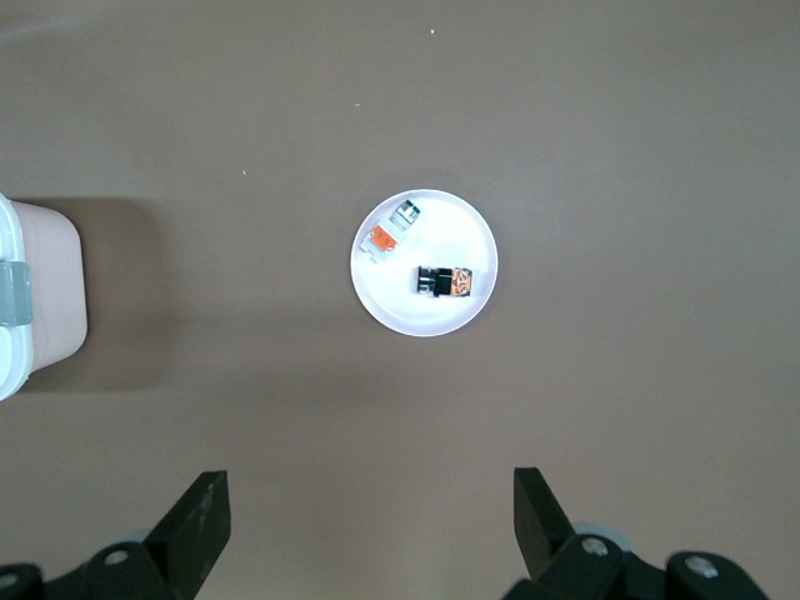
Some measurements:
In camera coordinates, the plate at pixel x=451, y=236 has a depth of 61.6 centimetres.
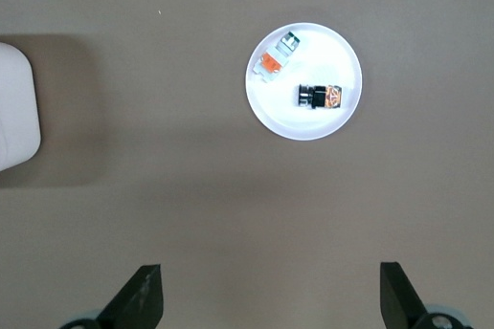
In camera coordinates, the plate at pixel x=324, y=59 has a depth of 59.2 centimetres.
